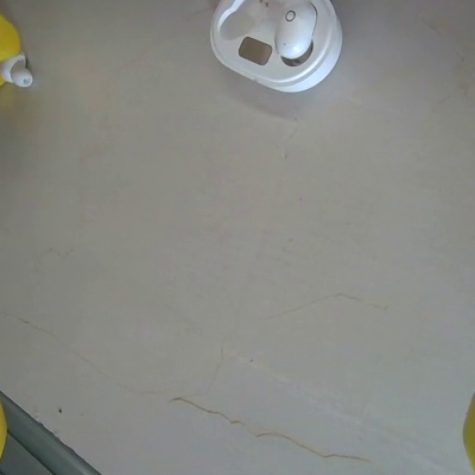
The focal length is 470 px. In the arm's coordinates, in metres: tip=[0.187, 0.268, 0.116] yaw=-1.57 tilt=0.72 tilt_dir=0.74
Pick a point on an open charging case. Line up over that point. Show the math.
Open charging case: pixel (278, 36)
Where the gripper would land: (368, 342)
Error right in the picture ≈ -0.027 m
Error up in the picture ≈ 0.120 m
Picture right, in the arm's axes = (cos(yaw), sin(yaw)) = (cos(-1.57), sin(-1.57)) = (0.001, -1.000)
Picture up, in the arm's axes = (-sin(yaw), cos(yaw)) = (1.000, 0.001)
Move = error right · picture right + error up · picture up = -0.027 · (0.001, -1.000) + 0.120 · (1.000, 0.001) = (0.120, 0.027) m
New position = tip + move = (0.187, 0.268) + (0.120, 0.027) = (0.307, 0.295) m
Length of the move = √(0.120² + 0.027²) = 0.123 m
Already lined up (within 0.02 m)? 0.123 ≥ 0.02, so no
